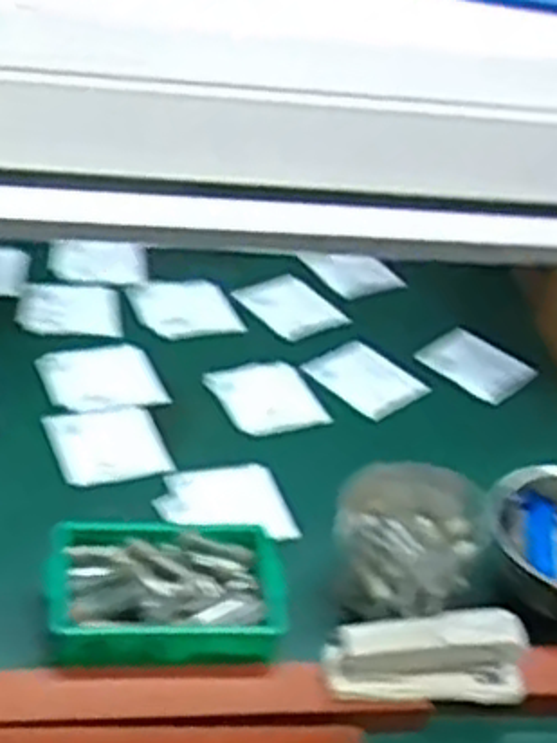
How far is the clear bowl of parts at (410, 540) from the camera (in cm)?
78.2
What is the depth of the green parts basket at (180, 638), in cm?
73.7
